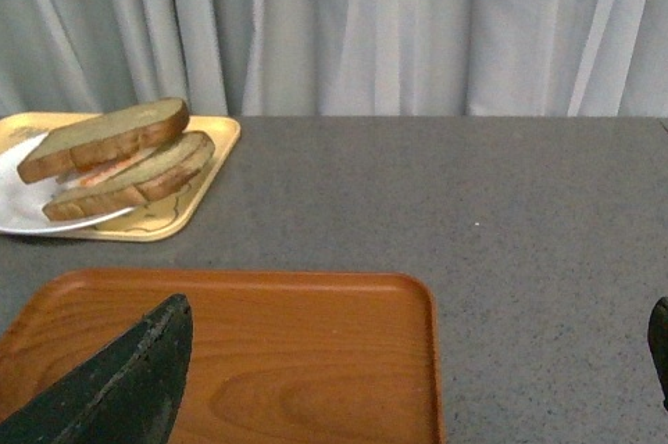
Tool tip moves 100 mm along its heading. Still short of the wooden tray at pixel (311, 410) afterwards? Return a boolean. -> True
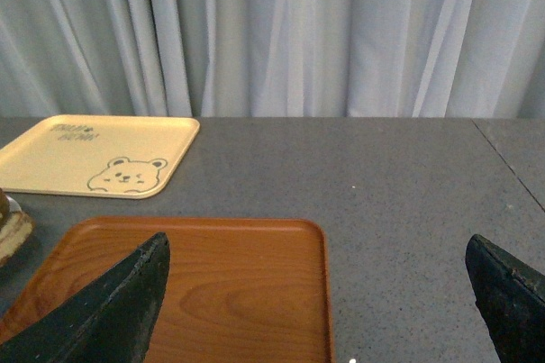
Tool tip moves 230 mm along its heading. Still short of the wooden tray at pixel (245, 310) afterwards? Return a boolean. -> False
